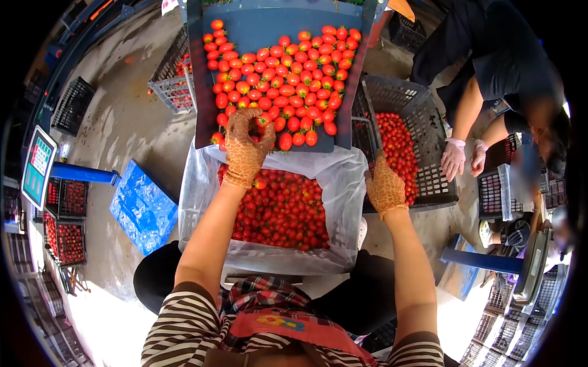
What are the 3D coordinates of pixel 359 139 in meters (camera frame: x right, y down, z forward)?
(0.262, -0.200, 0.678)

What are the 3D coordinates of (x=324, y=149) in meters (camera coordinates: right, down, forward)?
(0.067, -0.088, 0.389)

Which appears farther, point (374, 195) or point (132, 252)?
point (132, 252)

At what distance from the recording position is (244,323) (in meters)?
0.212

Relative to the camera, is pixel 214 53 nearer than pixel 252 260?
Yes

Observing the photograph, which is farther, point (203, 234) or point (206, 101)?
point (206, 101)

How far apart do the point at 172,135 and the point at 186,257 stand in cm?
74.4

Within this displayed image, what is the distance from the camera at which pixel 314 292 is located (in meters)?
0.685

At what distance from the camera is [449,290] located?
0.635 m

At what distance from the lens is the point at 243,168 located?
296 millimetres

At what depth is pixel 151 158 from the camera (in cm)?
72.9

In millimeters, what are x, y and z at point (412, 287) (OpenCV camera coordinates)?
(197, 158, 230)

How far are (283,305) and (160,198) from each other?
60.8 cm

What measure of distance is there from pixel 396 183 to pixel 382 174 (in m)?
0.032

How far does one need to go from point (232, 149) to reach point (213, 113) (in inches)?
5.35

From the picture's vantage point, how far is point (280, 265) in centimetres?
44.2

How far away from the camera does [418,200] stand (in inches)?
27.86

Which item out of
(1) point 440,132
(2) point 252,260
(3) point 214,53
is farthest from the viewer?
(1) point 440,132

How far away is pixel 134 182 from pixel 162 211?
0.773 feet

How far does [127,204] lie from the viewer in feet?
1.985

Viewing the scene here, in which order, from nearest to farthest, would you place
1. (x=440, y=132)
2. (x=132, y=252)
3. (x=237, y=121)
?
(x=237, y=121)
(x=440, y=132)
(x=132, y=252)

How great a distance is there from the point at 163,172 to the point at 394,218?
911 millimetres

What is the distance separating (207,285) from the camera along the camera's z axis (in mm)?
252
